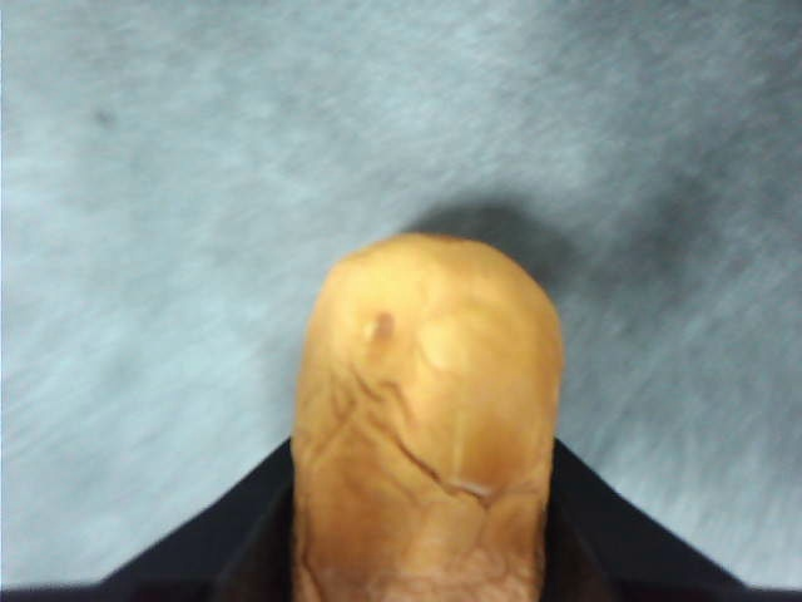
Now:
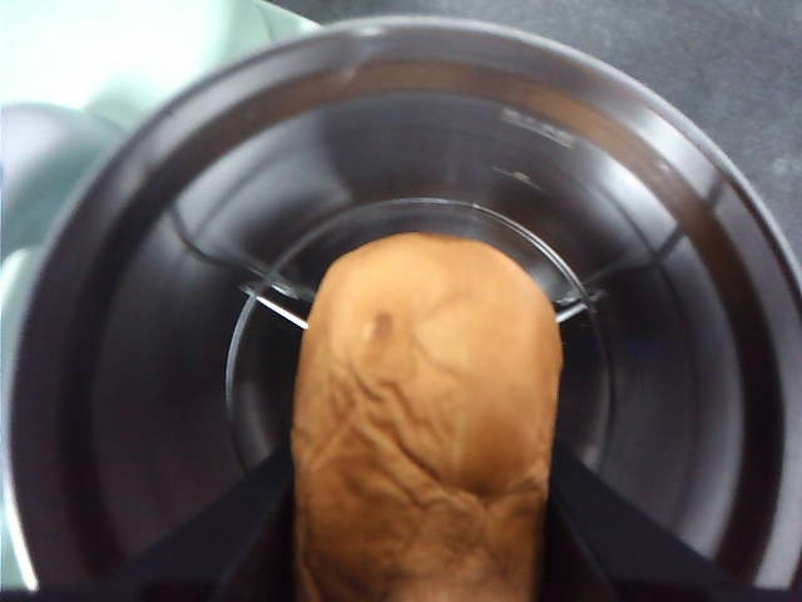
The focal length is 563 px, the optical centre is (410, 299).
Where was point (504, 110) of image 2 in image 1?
out of view
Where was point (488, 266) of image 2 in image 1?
moved
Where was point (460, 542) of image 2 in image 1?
moved
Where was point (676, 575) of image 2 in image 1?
on the gripper
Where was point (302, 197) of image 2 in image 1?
out of view
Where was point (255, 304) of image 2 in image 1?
out of view
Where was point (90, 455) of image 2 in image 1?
out of view
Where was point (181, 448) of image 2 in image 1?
out of view
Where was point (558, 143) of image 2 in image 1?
out of view
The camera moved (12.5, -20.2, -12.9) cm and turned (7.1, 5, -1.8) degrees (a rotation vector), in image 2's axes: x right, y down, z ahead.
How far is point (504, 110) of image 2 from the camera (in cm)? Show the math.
Same point in image 1: out of view, so can't triangulate
Depth ~ 13.0 cm
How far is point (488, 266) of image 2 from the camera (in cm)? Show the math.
Same point in image 1: it moved, so can't triangulate
Depth ~ 9.4 cm
